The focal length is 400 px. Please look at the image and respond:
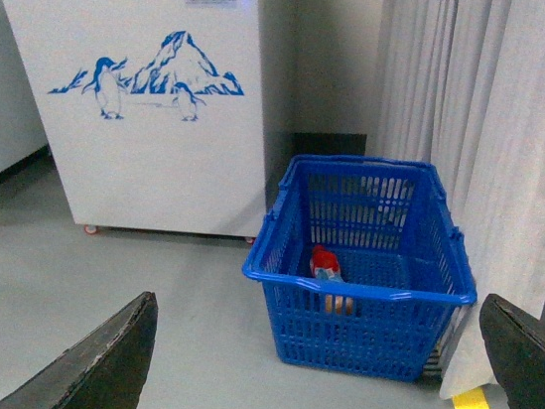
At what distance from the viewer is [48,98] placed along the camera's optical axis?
861 millimetres

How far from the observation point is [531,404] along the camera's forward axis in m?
0.079

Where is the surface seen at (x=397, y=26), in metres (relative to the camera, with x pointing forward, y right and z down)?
(1.041, 0.329, -0.468)

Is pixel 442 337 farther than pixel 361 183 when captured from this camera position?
No

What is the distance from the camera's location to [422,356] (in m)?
0.625

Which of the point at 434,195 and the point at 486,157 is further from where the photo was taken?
the point at 434,195

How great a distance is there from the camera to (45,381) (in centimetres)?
6.9

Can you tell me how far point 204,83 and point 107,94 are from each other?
0.214 metres

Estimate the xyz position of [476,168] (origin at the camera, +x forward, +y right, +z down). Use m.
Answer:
(0.565, 0.297, -0.053)

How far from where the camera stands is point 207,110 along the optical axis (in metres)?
0.815

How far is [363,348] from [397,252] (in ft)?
1.152

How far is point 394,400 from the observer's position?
65.2cm

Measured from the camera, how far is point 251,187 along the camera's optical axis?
89.2 centimetres

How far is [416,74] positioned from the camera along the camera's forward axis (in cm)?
90.9

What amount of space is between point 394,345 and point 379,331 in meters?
0.042

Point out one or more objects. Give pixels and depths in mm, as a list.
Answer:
- drink (325, 267): 858 mm

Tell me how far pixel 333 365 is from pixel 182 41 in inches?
25.89
